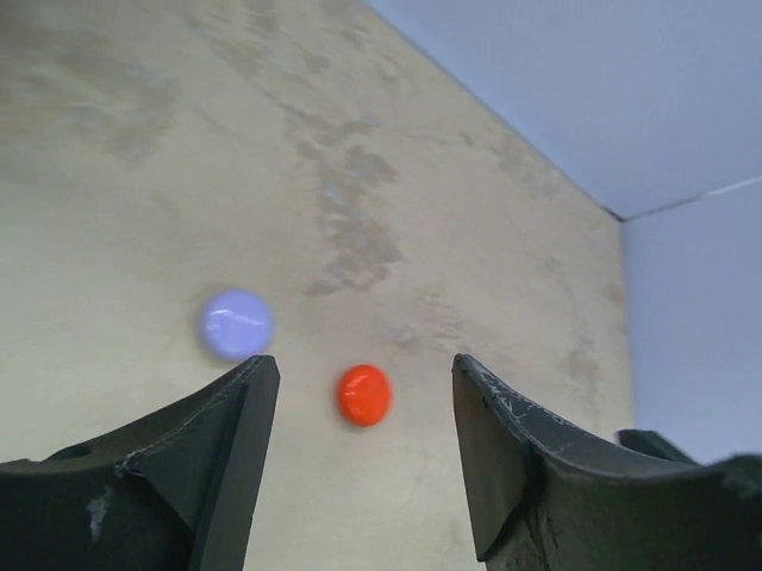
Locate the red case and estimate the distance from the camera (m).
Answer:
(366, 396), 0.360 m
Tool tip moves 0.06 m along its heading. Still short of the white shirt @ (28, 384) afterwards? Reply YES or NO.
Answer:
I don't see the white shirt anywhere in the frame.
